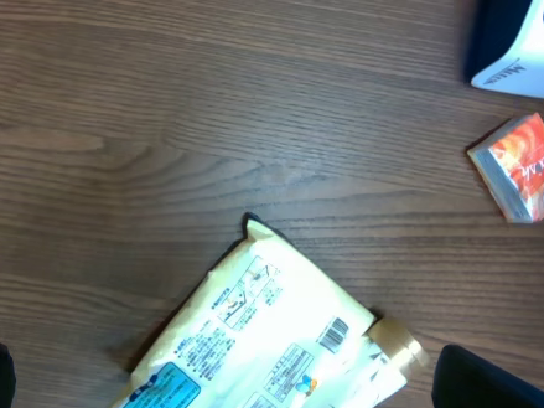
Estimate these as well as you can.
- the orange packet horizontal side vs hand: right
